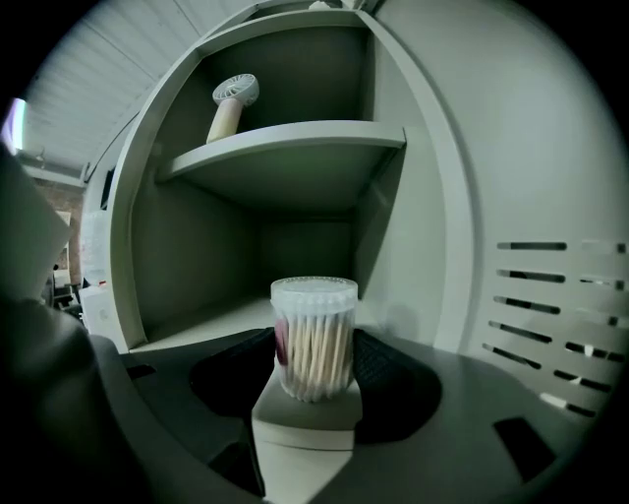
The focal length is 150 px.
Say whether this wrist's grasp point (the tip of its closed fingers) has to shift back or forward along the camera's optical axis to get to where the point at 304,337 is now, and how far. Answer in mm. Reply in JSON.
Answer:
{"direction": "back", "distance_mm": 34}

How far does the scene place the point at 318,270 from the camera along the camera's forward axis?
0.473m

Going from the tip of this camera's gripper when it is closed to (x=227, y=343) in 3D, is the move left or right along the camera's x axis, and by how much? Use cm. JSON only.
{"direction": "left", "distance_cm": 3.5}

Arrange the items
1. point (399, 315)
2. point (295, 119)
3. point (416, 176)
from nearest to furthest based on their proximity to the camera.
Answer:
1. point (416, 176)
2. point (399, 315)
3. point (295, 119)

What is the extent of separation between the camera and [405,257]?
0.414 ft

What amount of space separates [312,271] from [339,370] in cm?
40.1

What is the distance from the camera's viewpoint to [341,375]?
0.247 feet

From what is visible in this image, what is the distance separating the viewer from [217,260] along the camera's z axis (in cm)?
27.3

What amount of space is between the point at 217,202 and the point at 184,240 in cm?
11.2

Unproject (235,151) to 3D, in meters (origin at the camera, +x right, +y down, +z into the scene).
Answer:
(-0.075, -0.095, 0.112)

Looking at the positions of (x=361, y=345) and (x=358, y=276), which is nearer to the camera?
(x=361, y=345)

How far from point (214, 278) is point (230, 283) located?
0.059m

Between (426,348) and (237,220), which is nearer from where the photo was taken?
(426,348)

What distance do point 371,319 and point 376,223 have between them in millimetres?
142

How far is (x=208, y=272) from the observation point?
246 millimetres

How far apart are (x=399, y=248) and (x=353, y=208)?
267 mm

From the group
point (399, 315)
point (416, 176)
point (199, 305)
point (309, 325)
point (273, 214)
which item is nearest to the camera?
point (309, 325)

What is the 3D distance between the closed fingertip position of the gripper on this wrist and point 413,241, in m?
0.109

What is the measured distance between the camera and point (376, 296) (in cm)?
20.2

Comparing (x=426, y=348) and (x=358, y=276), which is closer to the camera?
(x=426, y=348)

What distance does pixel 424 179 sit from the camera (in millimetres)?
89

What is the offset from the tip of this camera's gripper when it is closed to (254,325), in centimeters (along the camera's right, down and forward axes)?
(-7.6, 4.3, 7.1)

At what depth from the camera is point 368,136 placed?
10.4cm

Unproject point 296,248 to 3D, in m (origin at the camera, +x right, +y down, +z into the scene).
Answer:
(-0.064, -0.014, 0.476)

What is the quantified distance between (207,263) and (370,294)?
30.0cm

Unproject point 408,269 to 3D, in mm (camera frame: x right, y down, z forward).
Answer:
(83, 15, 120)

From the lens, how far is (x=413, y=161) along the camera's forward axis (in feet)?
0.323
